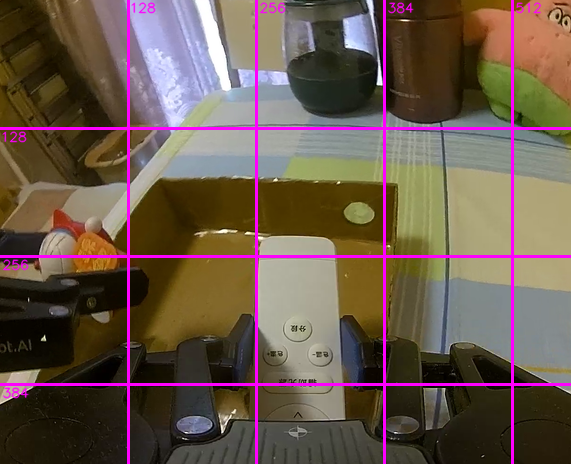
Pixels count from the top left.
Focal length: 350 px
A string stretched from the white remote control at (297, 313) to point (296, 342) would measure 1.2 cm.
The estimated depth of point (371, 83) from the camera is 42.6 cm.
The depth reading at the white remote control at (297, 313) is 13.8 cm.
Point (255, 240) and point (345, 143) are 17.3 cm apart.
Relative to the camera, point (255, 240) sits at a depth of 32.0 cm.
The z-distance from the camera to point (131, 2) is 124.4 cm.
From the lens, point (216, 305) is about 28.1 cm away.
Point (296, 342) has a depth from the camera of 13.0 cm.
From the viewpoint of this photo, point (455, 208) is 30.2 cm away.
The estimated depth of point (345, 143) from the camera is 40.7 cm.
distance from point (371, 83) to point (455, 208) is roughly 21.9 cm
